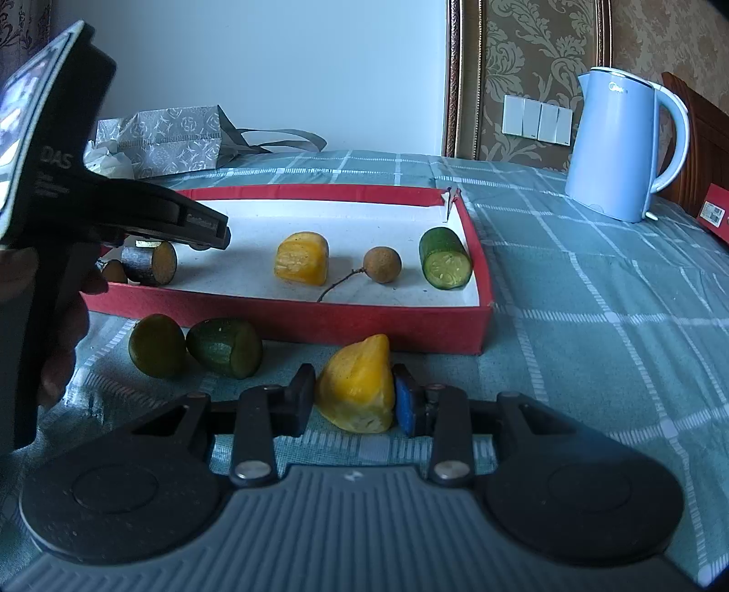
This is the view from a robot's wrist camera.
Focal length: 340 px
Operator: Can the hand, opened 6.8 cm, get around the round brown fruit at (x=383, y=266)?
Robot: yep
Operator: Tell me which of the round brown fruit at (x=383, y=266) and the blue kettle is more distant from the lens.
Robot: the blue kettle
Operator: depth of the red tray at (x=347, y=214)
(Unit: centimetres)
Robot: 33.6 cm
